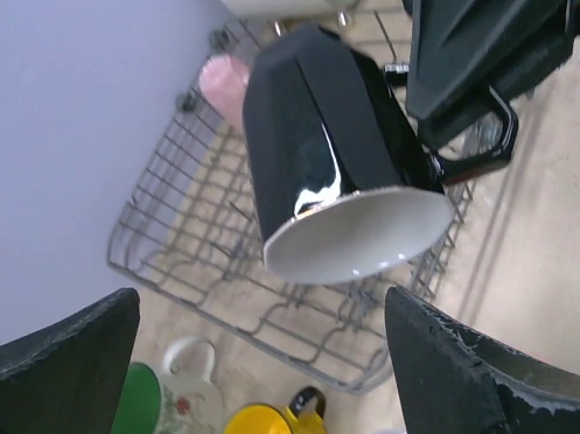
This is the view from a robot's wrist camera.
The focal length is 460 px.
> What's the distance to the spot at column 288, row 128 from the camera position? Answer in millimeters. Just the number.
194
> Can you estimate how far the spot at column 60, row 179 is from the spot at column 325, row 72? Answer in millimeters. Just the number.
505
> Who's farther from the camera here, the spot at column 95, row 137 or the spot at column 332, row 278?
spot at column 95, row 137
